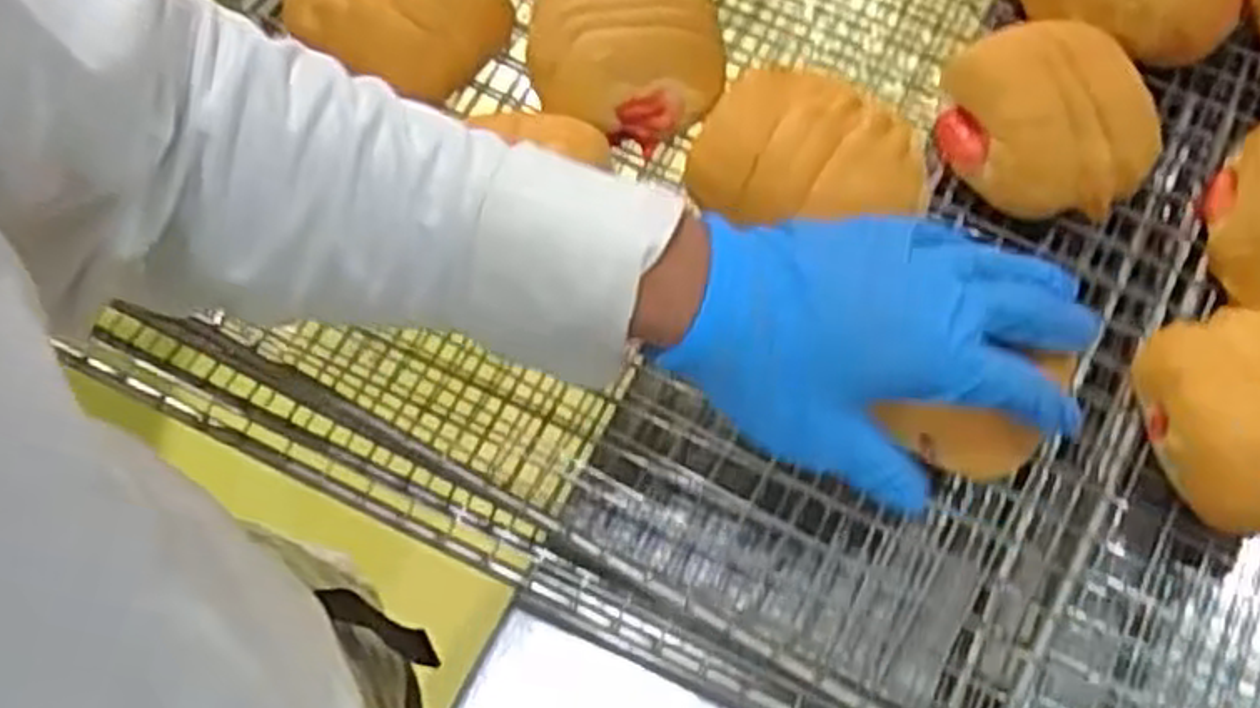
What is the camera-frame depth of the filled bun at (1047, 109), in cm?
52.5
